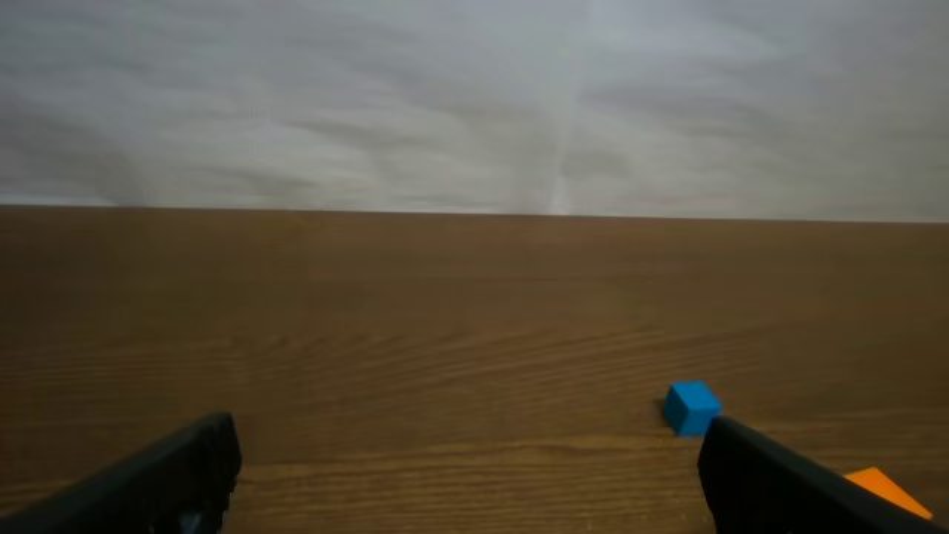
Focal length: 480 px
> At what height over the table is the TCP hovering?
The drop is 7.0 inches.
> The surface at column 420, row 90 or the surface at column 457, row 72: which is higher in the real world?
It's the surface at column 457, row 72.
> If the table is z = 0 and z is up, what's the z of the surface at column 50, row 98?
Its height is 4.9 inches.
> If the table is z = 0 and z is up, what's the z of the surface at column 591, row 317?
Its height is 0.0 inches.
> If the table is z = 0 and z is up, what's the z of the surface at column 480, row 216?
It's 0.0 inches up.
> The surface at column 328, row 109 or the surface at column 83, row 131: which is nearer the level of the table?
It's the surface at column 83, row 131.
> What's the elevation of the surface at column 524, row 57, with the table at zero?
It's 8.0 inches up.
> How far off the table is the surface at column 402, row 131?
It's 4.2 inches up.
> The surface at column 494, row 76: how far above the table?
It's 7.0 inches up.
